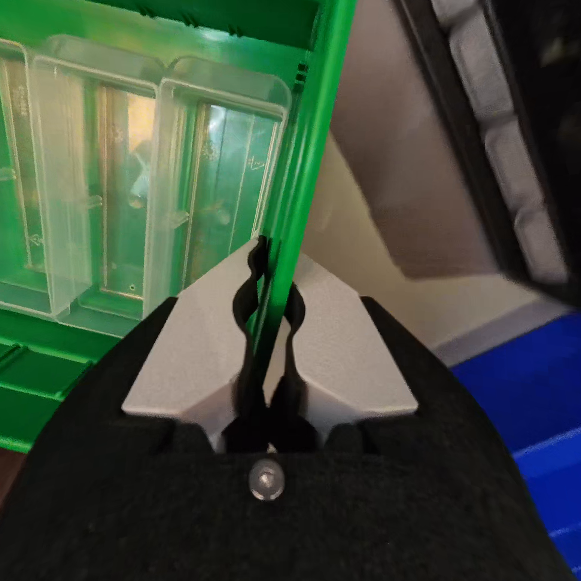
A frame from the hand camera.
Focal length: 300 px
What depth does the camera see pixel (x=362, y=270) at? In centimeters, please. Estimated at 27.2 cm.
Between the blue bin at (x=554, y=436) and pixel (x=42, y=413), what's the distance? In centimeters, please. Around 30.9 cm.
Could you work out the distance between pixel (x=344, y=214) and pixel (x=48, y=377)? In centimeters, please. Approximately 23.1 cm.
Identify the one closer to the camera: pixel (x=132, y=289) or pixel (x=48, y=377). Pixel (x=48, y=377) is closest.
